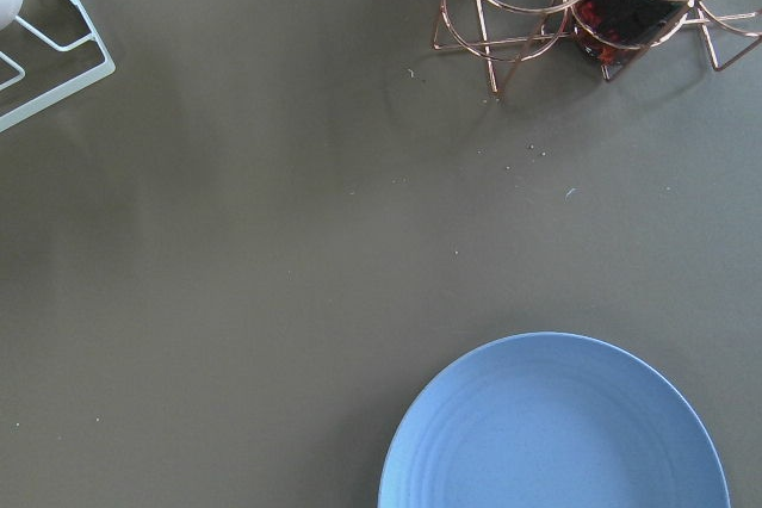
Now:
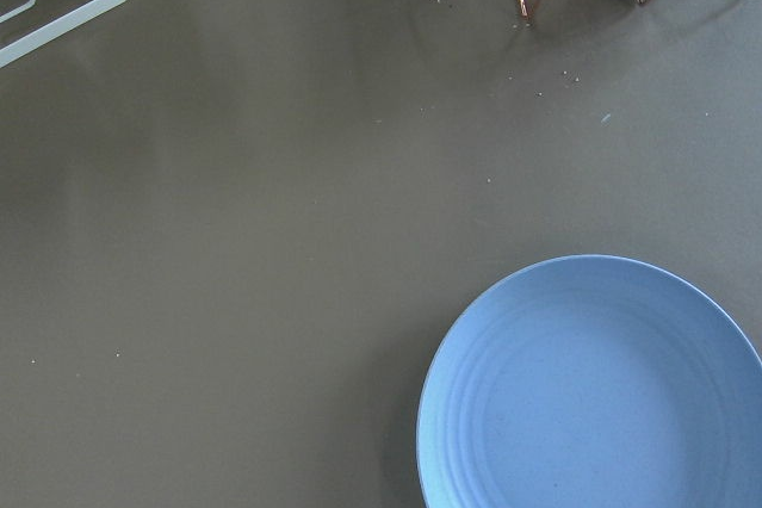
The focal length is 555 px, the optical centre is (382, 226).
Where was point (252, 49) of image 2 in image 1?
[232, 121]
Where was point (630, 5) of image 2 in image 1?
[597, 81]
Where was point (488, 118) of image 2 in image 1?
[457, 191]
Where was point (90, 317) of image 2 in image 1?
[72, 382]
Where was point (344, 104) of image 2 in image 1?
[319, 176]
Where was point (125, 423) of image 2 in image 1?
[104, 486]
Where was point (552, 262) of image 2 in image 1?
[512, 339]
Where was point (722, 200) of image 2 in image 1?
[681, 274]
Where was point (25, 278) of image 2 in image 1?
[11, 343]
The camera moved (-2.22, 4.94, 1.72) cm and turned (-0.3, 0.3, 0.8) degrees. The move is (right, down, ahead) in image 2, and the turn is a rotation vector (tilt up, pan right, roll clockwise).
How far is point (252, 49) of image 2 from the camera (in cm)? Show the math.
Match in image 1: (232, 121)
Lens distortion: small
Without the rotation = (232, 121) rotated by (0.3, -0.3, -0.8) degrees = (227, 120)
Shift in y = 120 - 49 = 71 px
Pixels from centre = 120 - 226 = -106 px
Depth = (focal length * move down - pixels from centre * move ahead) / shift = (555 * 4.94 - (-106) * 1.72) / 71 = (2741.7 - (-182.32)) / 71 = 2924.02 / 71 = 41.2 cm
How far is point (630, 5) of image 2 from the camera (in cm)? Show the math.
Match in image 1: (597, 81)
Lens distortion: small
Without the rotation = (597, 81) rotated by (0.3, -0.3, -0.8) degrees = (592, 75)
Shift in y = 75 - 5 = 70 px
Pixels from centre = 75 - 226 = -151 px
Depth = (focal length * move down - pixels from centre * move ahead) / shift = (555 * 4.94 - (-151) * 1.72) / 70 = (2741.7 - (-259.72)) / 70 = 3001.42 / 70 = 42.9 cm
